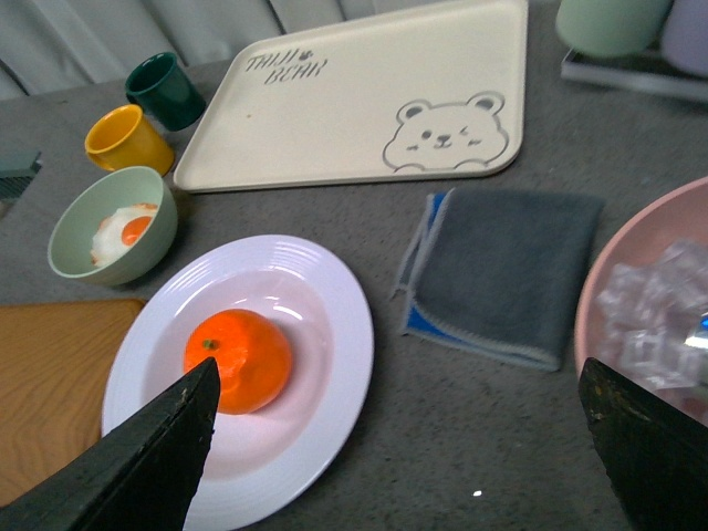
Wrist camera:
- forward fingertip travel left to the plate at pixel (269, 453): 11.9 cm
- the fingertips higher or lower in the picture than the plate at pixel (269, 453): higher
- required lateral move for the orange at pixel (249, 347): left
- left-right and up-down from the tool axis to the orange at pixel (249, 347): 7.9 cm to the left and 12.3 cm down
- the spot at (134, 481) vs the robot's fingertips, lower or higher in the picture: lower
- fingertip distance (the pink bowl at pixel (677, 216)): 20.0 cm
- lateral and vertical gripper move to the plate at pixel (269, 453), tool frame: 6.6 cm to the left and 18.5 cm down
